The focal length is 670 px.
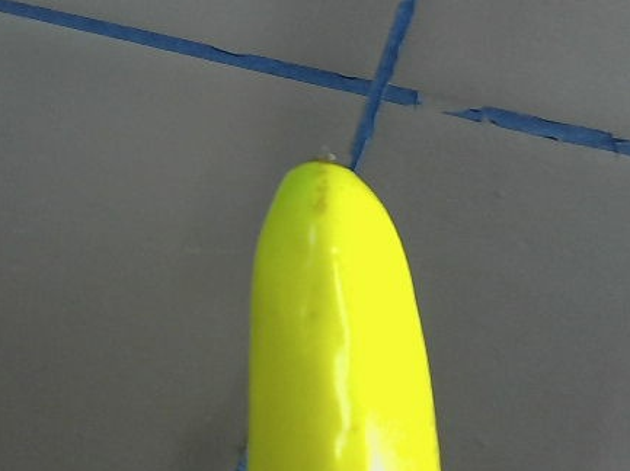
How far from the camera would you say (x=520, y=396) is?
33.8 centimetres

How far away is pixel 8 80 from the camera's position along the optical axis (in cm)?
45.1

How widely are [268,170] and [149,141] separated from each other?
0.082 meters

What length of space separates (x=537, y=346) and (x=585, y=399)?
32 mm

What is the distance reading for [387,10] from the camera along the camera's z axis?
0.399m

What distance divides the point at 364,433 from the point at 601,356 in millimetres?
239

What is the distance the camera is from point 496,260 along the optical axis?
0.355 m

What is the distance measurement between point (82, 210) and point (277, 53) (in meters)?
0.156

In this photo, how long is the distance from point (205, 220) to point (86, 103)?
0.121 metres

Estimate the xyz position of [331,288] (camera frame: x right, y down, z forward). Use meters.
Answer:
(0.003, 0.012, 0.149)

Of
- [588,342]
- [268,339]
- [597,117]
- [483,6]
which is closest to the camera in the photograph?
[268,339]

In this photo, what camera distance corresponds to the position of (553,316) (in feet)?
1.125

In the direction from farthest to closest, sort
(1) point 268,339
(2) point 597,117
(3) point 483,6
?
(3) point 483,6 > (2) point 597,117 > (1) point 268,339

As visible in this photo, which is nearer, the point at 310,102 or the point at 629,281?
the point at 629,281

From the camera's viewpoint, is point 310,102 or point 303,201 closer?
point 303,201

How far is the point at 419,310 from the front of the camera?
0.357 m

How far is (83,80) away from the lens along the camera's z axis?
43.7 cm

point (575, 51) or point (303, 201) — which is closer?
point (303, 201)

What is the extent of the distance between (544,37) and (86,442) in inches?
13.51

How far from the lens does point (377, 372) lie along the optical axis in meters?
0.141

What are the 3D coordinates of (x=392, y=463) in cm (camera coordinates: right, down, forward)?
(1.5, 4.4, 13.3)

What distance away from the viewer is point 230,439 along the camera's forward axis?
36.4cm

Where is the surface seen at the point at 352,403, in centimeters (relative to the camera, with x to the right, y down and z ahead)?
(0.7, 3.4, 13.6)
